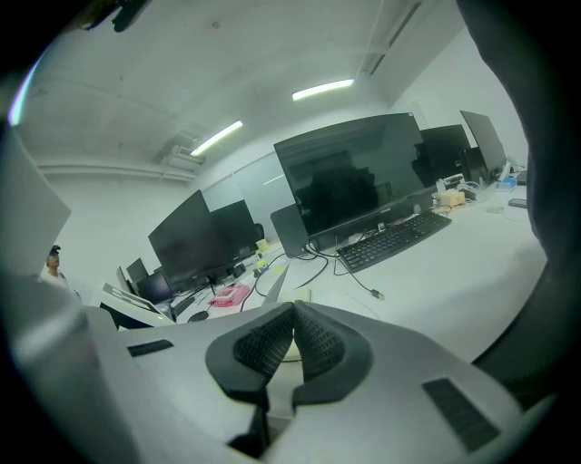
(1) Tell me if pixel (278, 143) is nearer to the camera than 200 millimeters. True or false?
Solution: false
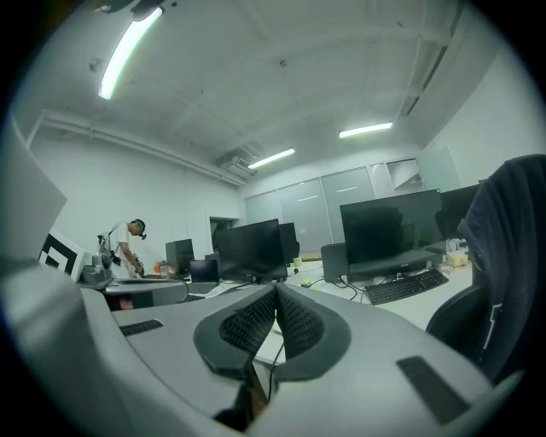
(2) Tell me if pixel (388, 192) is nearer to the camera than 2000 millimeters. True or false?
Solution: false
